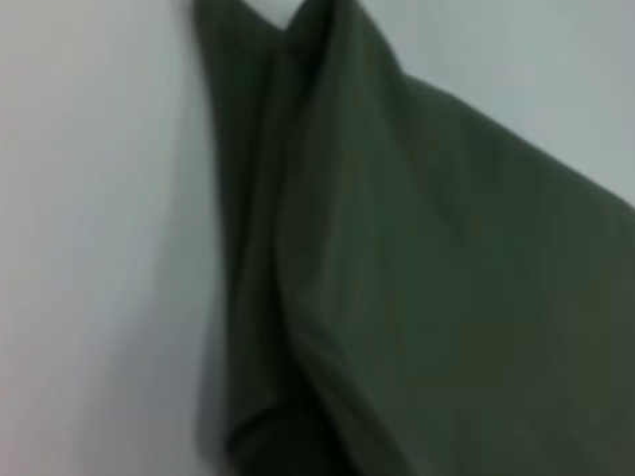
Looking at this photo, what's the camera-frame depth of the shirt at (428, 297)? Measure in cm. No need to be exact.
Estimated at 30 centimeters.
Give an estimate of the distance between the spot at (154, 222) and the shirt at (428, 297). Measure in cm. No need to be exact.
About 11 centimeters apart.
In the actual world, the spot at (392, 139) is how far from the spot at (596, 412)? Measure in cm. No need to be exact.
Straight line: 15 centimeters.
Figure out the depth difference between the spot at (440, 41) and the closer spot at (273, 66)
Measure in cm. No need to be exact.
About 15 centimeters.
